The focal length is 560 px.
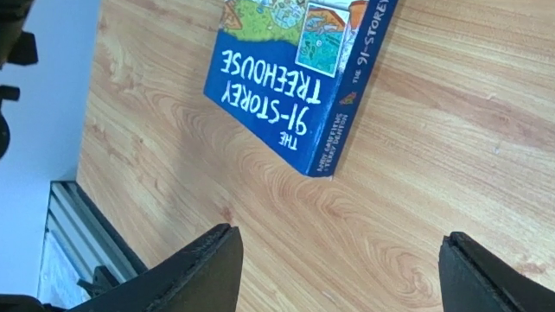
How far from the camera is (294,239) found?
0.393 meters

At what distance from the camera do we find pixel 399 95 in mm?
317

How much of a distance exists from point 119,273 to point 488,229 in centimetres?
46.6

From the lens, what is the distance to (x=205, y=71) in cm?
49.3

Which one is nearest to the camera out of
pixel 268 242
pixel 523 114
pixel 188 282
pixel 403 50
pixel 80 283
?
pixel 188 282

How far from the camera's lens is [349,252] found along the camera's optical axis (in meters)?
0.348

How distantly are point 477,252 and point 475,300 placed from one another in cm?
1.8

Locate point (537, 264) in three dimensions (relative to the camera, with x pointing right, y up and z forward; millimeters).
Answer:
(122, -51, 247)

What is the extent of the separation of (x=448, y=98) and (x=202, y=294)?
8.31 inches

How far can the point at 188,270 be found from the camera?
4.49 inches

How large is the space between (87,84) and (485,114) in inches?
24.13

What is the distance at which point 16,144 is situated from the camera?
2.535ft

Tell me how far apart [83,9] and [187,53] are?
0.262 metres

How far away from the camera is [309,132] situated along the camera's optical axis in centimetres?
34.2

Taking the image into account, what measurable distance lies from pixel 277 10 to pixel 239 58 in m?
0.048

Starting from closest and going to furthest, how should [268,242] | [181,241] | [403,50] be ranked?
[403,50] < [268,242] < [181,241]

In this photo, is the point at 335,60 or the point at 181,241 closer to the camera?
the point at 335,60

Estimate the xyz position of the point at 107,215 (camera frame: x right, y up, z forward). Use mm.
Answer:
(-195, -70, 671)

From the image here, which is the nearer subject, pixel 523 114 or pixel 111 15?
pixel 523 114

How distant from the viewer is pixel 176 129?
1.750 ft

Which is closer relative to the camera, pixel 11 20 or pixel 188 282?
pixel 188 282

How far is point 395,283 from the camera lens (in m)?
0.317

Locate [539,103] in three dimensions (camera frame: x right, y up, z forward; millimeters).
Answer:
(122, 25, 249)
